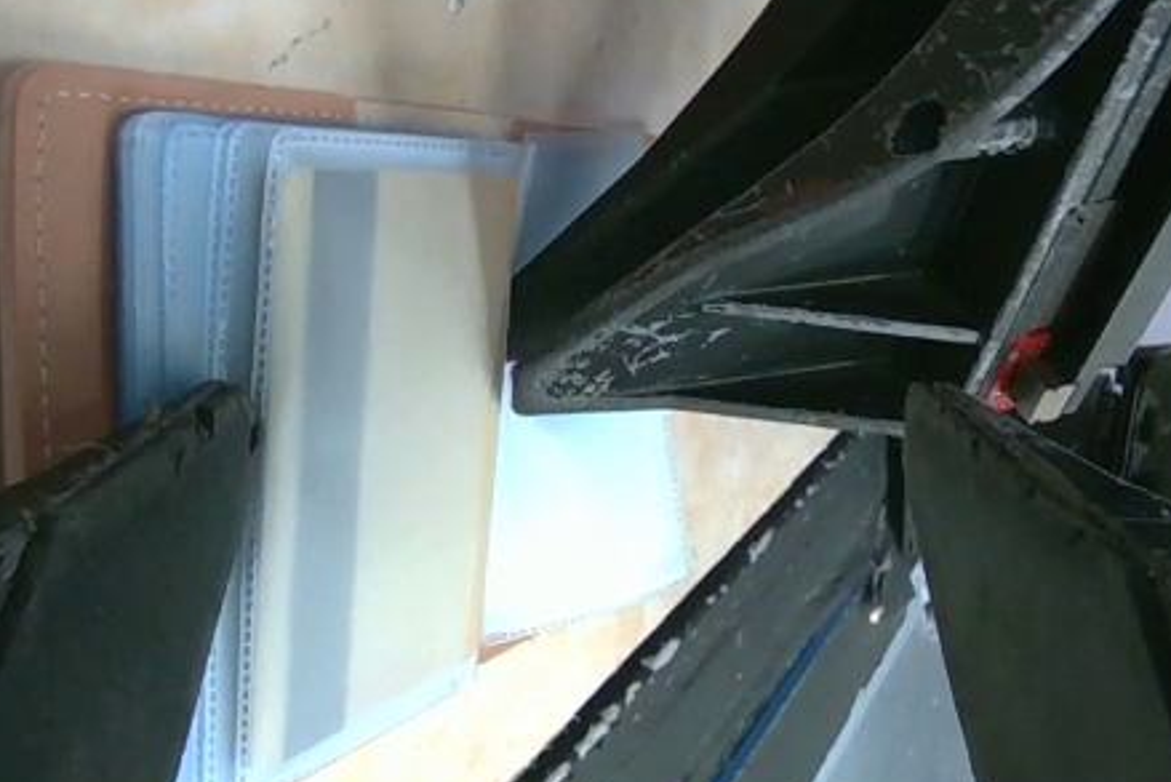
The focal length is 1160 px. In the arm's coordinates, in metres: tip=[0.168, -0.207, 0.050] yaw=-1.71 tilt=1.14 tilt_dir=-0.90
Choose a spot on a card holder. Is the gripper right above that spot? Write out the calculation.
Card holder: pixel (388, 230)
Going straight down, the gripper lands at: (360, 373)
Gap right in the picture ≈ 0.005 m
Gap up in the picture ≈ 0.021 m
Picture right, in the arm's axes = (cos(yaw), sin(yaw)) = (cos(-1.71), sin(-1.71)) = (-0.139, -0.990)
Picture up, in the arm's axes = (-sin(yaw), cos(yaw)) = (0.990, -0.139)
Move = gap right × picture right + gap up × picture up = 0.005 × (-0.139, -0.990) + 0.021 × (0.990, -0.139) = (0.020, -0.008) m
New position = tip + move = (0.168, -0.207) + (0.020, -0.008) = (0.188, -0.215) m
Distance to move = √(0.020² + (-0.008)²) = 0.022 m
Lined up (within 0.02 m)? 0.022 ≥ 0.02, so no
